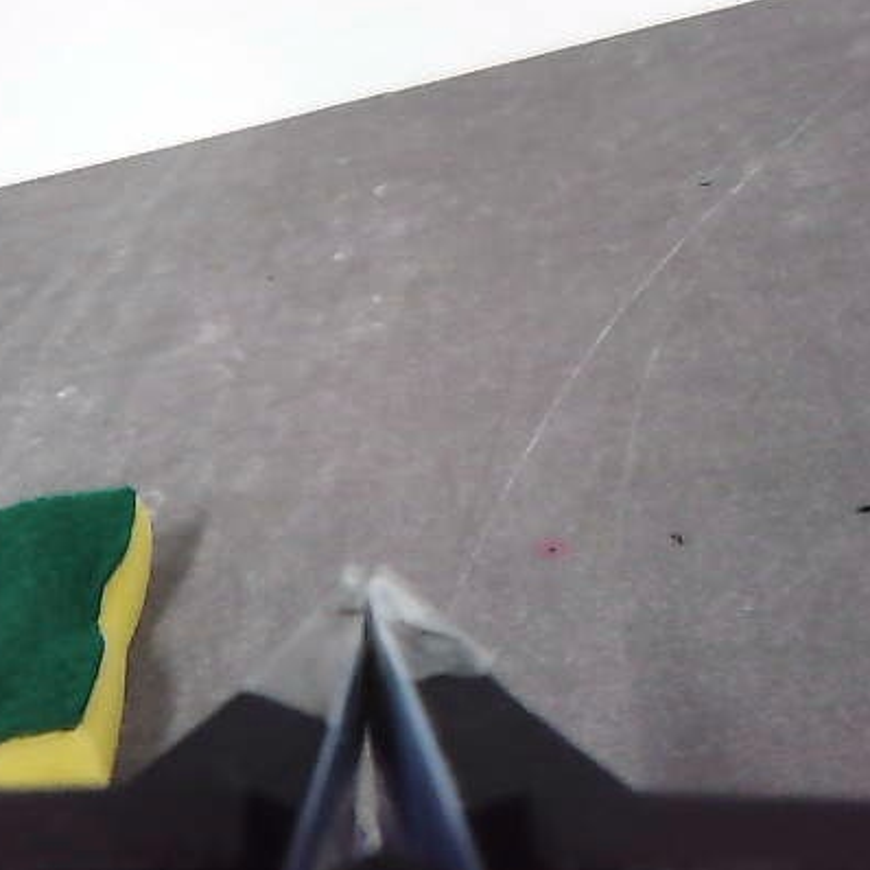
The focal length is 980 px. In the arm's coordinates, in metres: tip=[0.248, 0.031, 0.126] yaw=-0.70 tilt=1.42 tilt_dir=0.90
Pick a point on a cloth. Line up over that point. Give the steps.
Cloth: pixel (20, 643)
Where the gripper would land: below the image
Gap right in the image ≈ -0.120 m
Gap up in the image ≈ 0.108 m
Image right, in the arm's axes = (cos(yaw), sin(yaw)) = (cos(-0.70), sin(-0.70)) = (0.765, -0.644)
Image up, in the arm's axes = (-sin(yaw), cos(yaw)) = (0.644, 0.765)
Move = gap right * image right + gap up * image up = -0.120 * (0.765, -0.644) + 0.108 * (0.644, 0.765) = (-0.022, 0.160) m
Target = tip + move = (0.248, 0.031) + (-0.022, 0.160) = (0.226, 0.191) m
Length of the move = sqrt((-0.022)^2 + 0.160^2) = 0.162 m
Lined up before the move (within 0.02 m)? 0.162 >= 0.02, so no
